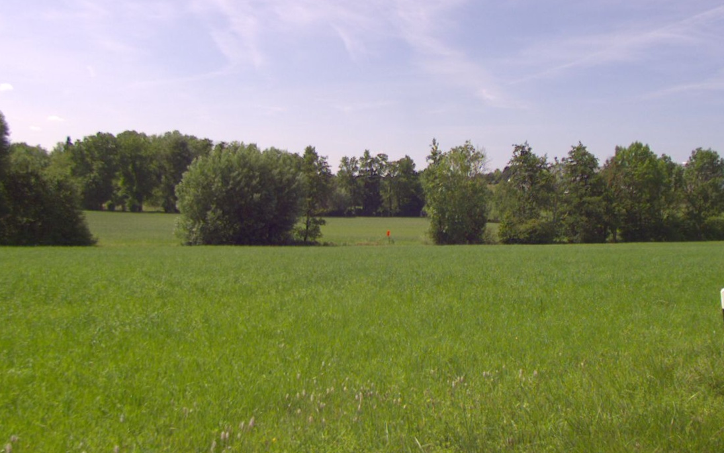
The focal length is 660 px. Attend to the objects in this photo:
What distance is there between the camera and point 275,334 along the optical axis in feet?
25.8

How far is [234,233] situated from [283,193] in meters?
7.01

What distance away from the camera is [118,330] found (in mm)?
7445

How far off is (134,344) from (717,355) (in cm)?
636

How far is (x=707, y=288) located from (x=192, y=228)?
191 ft

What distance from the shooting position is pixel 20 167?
58918 mm

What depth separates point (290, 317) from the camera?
8748 mm

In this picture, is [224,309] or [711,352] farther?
[224,309]

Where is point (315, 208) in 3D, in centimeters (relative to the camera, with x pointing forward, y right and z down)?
(7886, -564, -211)

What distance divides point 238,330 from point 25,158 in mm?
59198

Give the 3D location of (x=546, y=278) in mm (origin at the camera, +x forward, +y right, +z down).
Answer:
(17973, 5037, 1365)

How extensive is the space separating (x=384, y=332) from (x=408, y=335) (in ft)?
1.29

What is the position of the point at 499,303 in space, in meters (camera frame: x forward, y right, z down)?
(11.27, 2.35, 1.28)

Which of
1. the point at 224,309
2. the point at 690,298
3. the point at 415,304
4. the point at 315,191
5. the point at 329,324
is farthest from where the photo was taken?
the point at 315,191

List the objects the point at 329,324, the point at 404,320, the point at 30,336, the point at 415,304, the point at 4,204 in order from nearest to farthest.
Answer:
the point at 30,336 < the point at 329,324 < the point at 404,320 < the point at 415,304 < the point at 4,204

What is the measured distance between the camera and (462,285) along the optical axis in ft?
49.8

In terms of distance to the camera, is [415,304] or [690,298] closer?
[415,304]

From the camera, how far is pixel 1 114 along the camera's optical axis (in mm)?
55188

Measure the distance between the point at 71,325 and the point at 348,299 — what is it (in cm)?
437

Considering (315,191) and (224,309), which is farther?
(315,191)

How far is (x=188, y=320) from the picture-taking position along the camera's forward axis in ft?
28.9

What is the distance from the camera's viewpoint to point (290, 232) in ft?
247

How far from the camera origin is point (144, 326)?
25.5 feet
